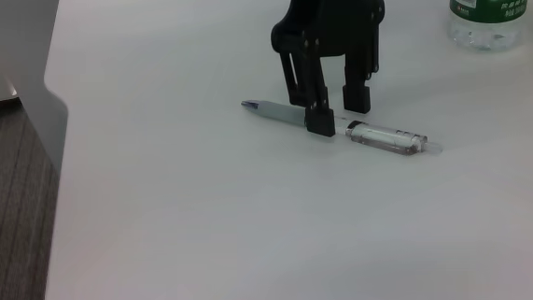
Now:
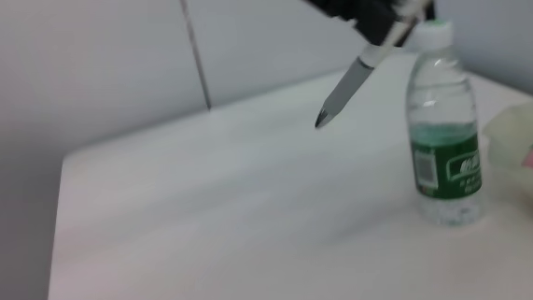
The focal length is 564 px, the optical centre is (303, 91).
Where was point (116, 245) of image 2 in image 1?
[123, 30]
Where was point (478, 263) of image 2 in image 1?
[502, 92]
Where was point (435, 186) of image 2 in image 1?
[472, 6]
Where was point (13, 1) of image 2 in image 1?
out of view
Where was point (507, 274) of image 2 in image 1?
[532, 107]
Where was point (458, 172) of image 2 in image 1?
out of view
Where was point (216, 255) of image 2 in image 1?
[224, 53]
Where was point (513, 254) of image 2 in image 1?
out of view
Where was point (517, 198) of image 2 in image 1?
out of view
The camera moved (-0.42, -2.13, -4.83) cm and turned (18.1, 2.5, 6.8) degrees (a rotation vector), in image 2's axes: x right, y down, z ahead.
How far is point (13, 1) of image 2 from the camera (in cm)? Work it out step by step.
Same point in image 1: out of view, so can't triangulate
Depth ~ 75.6 cm
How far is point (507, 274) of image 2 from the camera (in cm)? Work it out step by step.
Same point in image 1: (532, 107)
Lens distortion: small
Corrected for the turn = (532, 107) rotated by (-18.1, -2.5, -6.8) degrees = (526, 263)
Disparity in x = 526 - 507 = 19 px
Pixels from centre = 526 - 303 = 223 px
Depth = (focal length * move right - pixels from centre * move ahead) / disparity = (564 * (-0.42) - 223 * (-4.83)) / 19 = (-236.88 - (-1077.09)) / 19 = 840.21 / 19 = 44.2 cm
